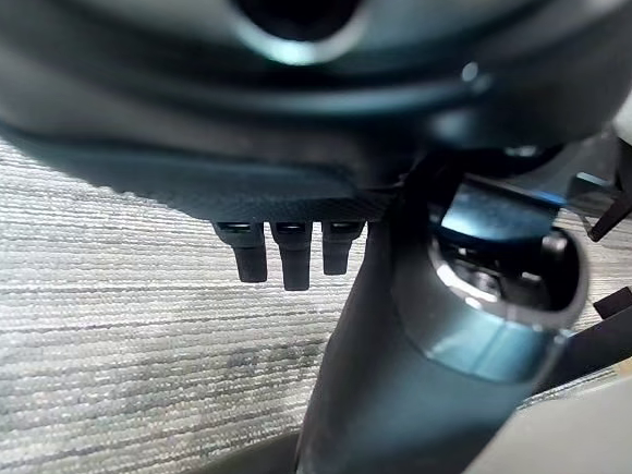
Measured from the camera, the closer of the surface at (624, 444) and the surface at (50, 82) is the surface at (50, 82).
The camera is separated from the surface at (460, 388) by 2.3 in.
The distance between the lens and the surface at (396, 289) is 2.4 in.
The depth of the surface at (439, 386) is 2.3 in.
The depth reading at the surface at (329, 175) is 2.5 in.
